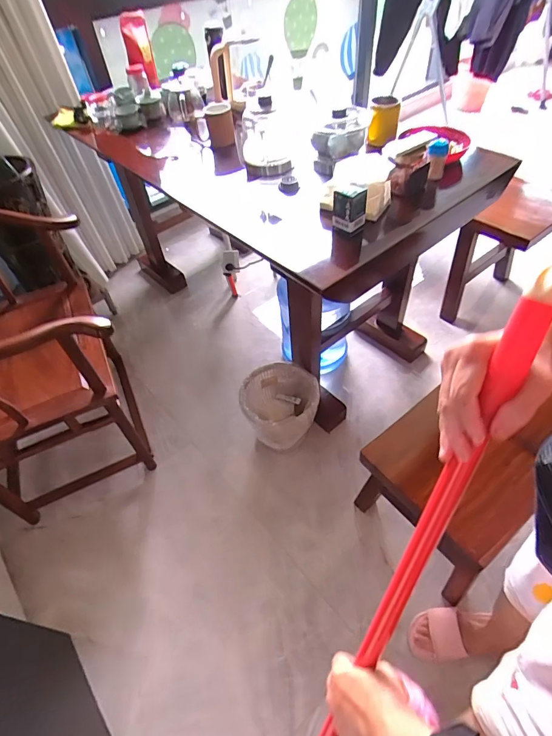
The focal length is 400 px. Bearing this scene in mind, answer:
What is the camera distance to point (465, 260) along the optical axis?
5.055 ft

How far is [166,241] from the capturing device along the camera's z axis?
1823mm

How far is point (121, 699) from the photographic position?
1.026 metres

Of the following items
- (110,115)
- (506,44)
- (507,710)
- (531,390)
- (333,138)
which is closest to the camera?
(531,390)

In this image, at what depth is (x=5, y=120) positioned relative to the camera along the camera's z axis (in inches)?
54.28

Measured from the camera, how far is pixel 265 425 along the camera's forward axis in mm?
1177

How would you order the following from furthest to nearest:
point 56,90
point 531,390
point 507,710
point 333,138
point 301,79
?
1. point 301,79
2. point 56,90
3. point 333,138
4. point 507,710
5. point 531,390

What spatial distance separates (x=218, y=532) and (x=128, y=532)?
0.310 m

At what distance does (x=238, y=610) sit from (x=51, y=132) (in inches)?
65.37

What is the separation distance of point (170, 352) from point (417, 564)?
4.526 ft

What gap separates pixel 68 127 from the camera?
1.220 m

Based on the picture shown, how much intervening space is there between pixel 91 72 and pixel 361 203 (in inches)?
48.49

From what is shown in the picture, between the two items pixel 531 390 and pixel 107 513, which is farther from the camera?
pixel 107 513

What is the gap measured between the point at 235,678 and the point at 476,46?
285.9cm

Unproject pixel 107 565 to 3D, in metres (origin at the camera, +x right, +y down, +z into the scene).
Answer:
(-0.519, 0.607, 1.239)

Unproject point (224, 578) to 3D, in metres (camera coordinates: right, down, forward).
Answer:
(-0.145, 0.588, 1.128)

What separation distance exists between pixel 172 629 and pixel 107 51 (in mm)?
1722

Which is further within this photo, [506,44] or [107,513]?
[506,44]

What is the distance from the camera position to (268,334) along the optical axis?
5.384 feet

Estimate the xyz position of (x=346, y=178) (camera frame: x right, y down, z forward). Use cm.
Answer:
(15.8, -42.3, 89.9)

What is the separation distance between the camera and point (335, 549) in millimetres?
1182

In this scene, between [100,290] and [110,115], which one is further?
[100,290]

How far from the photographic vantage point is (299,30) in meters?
1.515
